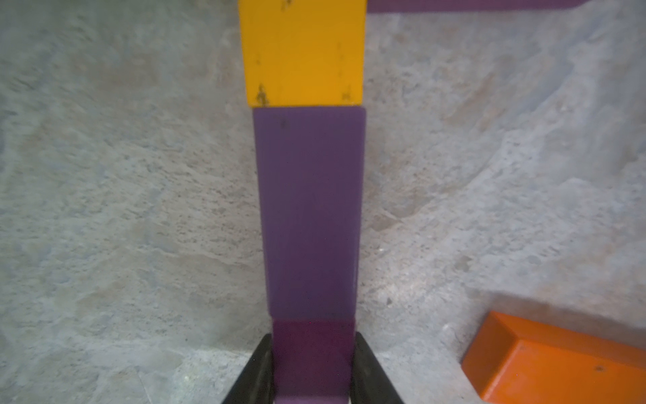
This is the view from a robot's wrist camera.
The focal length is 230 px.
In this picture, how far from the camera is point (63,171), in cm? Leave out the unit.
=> 7.5
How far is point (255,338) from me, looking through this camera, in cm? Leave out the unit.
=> 9.3
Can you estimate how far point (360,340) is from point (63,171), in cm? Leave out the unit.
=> 11.7
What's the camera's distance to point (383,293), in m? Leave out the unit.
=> 0.086
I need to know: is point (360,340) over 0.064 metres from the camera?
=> Yes
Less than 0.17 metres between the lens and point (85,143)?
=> Yes
